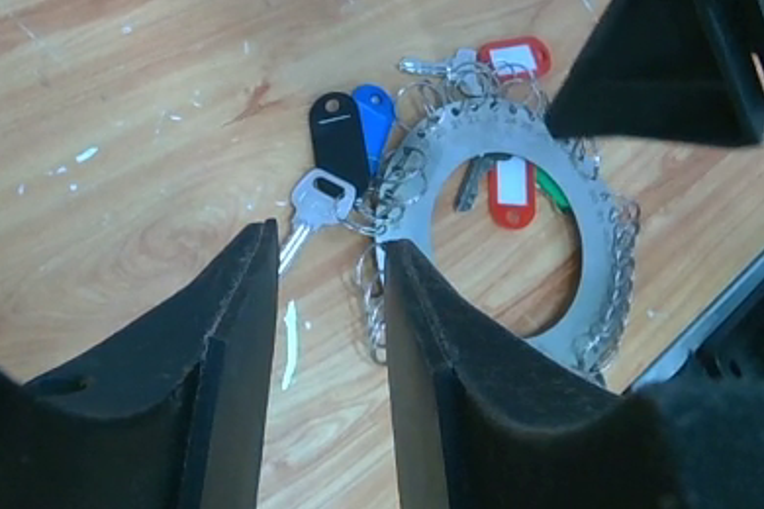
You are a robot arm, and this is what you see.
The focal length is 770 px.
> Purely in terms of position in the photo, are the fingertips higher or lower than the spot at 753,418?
Higher.
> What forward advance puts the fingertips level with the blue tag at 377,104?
15.7 cm.
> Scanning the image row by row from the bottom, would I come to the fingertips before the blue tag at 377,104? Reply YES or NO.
YES.
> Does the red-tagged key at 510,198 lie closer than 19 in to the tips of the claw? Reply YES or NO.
YES.
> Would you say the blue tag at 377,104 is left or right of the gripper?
Right.
